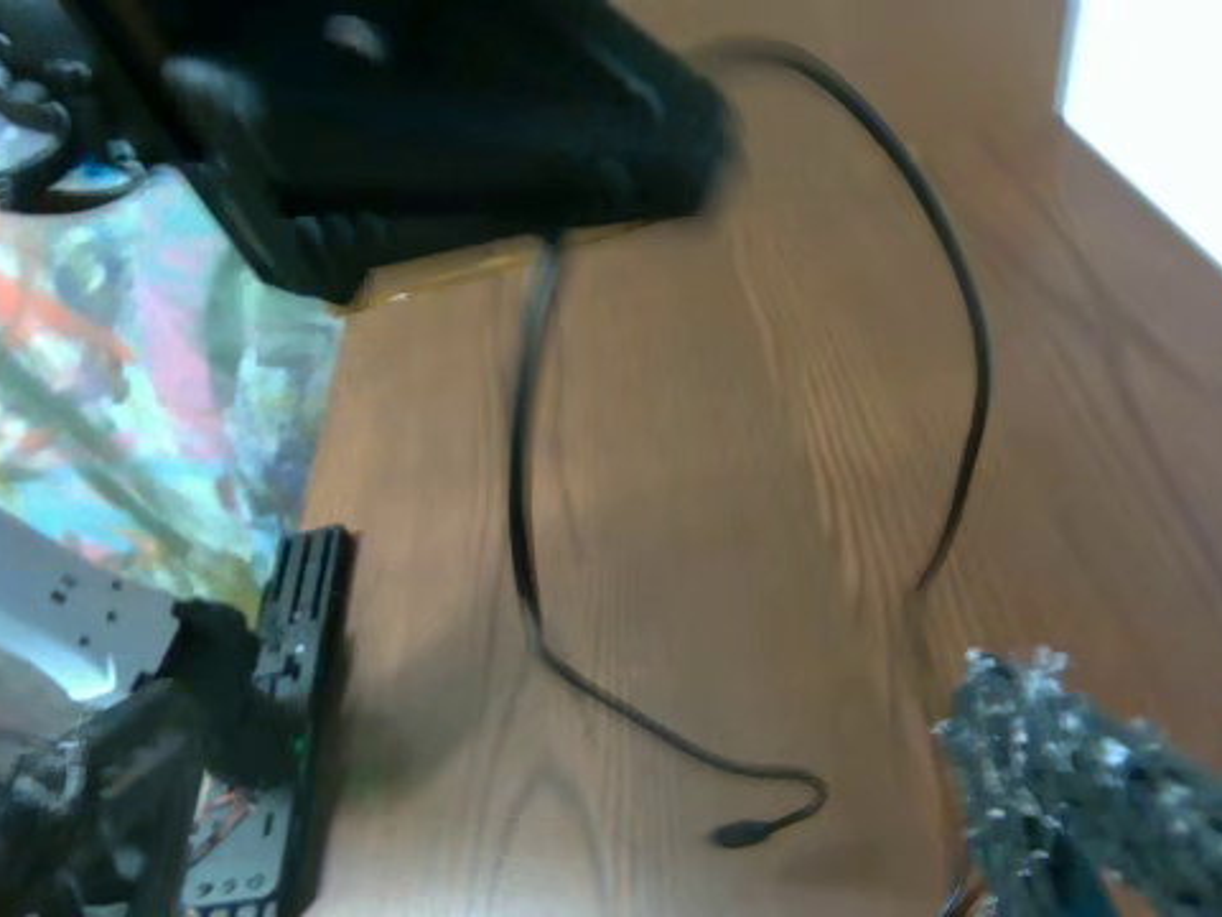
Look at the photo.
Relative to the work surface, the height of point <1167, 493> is zero inches.
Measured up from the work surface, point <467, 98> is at eighteen inches.
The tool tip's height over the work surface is seventeen inches.
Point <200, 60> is nineteen inches above the work surface.
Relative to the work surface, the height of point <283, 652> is one inch.
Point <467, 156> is eighteen inches above the work surface.
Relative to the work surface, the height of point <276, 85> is nineteen inches.
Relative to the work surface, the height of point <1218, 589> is zero inches.
